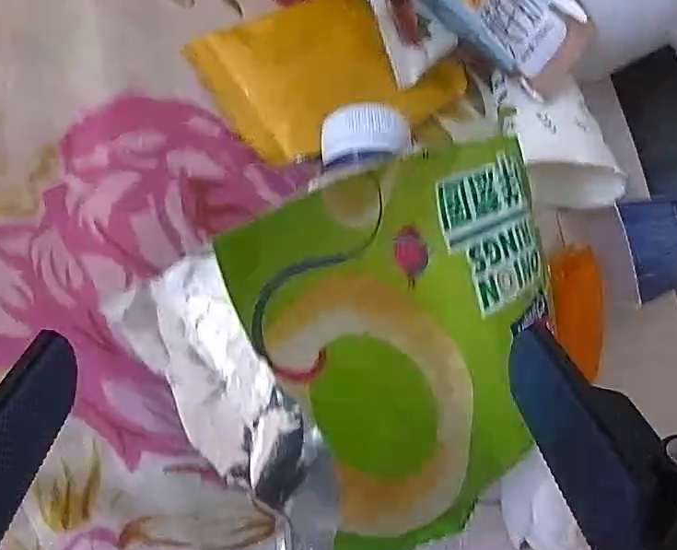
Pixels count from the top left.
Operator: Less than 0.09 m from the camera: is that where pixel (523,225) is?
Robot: No
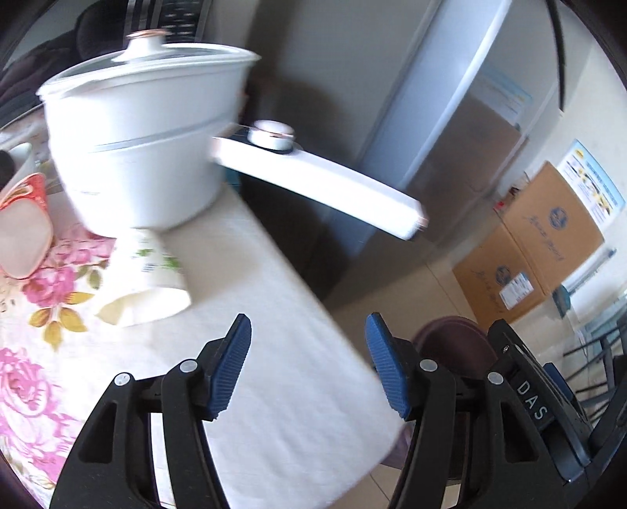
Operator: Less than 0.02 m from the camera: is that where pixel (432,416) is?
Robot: No
